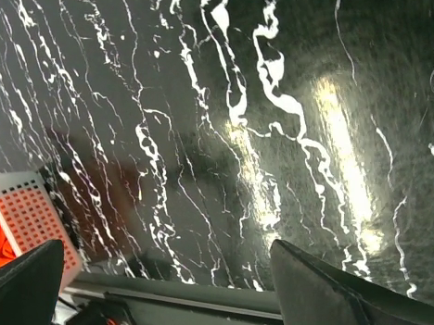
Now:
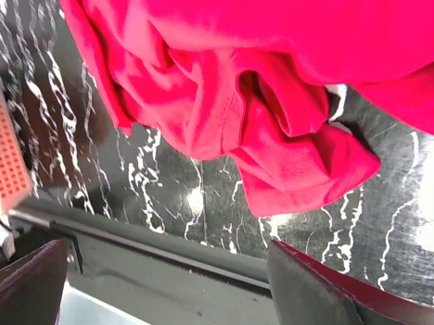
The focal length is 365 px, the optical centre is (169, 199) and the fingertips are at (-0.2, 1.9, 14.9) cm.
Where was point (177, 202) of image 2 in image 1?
[197, 251]
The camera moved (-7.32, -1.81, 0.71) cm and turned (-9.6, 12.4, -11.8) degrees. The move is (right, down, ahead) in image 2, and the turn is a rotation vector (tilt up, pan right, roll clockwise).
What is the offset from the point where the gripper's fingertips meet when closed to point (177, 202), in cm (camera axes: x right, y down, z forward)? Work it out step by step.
Same point in image 1: (197, 251)
Lens distortion: small
Without the rotation = (197, 251) rotated by (9.6, -12.4, 11.8) degrees = (113, 186)
Shift in x = 113 − 177 = -64 px
Pixels from centre = 113 − 169 = -56 px
Depth = (focal length × move right − pixels from centre × move ahead) / shift = (365 × (-7.32) − (-56) × 0.71) / (-64) = (-2671.8 − (-39.76)) / (-64) = -2632.04 / (-64) = 41.1 cm
Right of the camera = (x − centre x) × depth / focal length = (177 − 169) × 41.1 / 365 = 0.9 cm
Down from the camera = (y − centre y) × depth / focal length = (202 − 199) × 41.1 / 365 = 0.3 cm
From the fingertips = (right, down, depth) − fingertips = (0.9, 0.3, 41.1) − (-0.2, 1.9, 14.9) = (1.1, -1.6, 26.2) cm
Between the fingers? no
